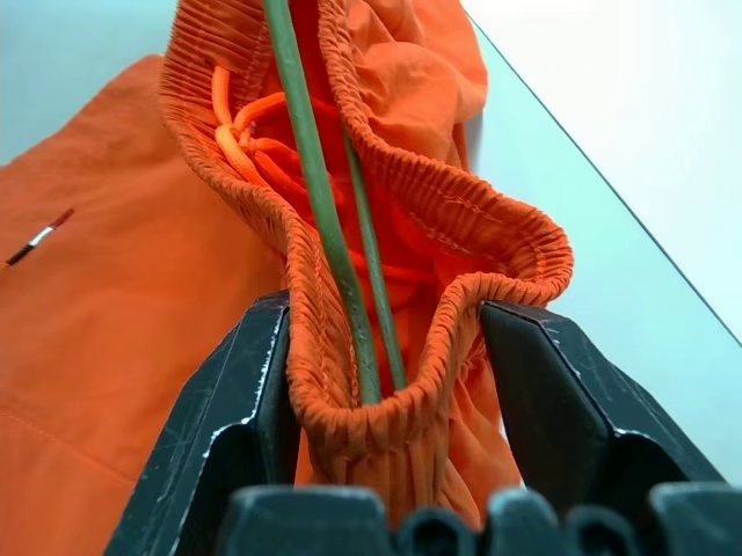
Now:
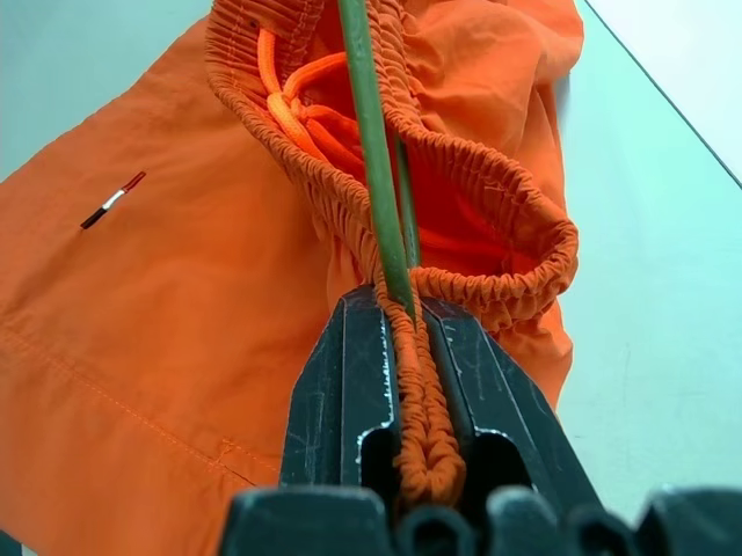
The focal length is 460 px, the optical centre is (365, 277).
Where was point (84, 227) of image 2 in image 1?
[9, 264]
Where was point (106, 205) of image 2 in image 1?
[33, 242]
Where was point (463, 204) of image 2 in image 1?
moved
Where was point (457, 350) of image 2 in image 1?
on the gripper
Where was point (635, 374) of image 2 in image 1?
hidden
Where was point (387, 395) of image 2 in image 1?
moved
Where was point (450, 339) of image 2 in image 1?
on the gripper
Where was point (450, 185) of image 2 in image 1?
moved
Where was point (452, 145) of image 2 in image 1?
moved
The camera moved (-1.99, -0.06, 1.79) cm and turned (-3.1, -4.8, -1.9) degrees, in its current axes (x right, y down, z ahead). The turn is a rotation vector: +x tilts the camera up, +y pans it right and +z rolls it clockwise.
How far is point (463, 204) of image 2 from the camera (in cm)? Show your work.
In image 1: it moved, so can't triangulate
Depth by eye ≈ 11.5 cm
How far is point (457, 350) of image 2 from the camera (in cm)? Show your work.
In image 1: it moves with the camera, so can't triangulate
Depth by eye ≈ 6.7 cm
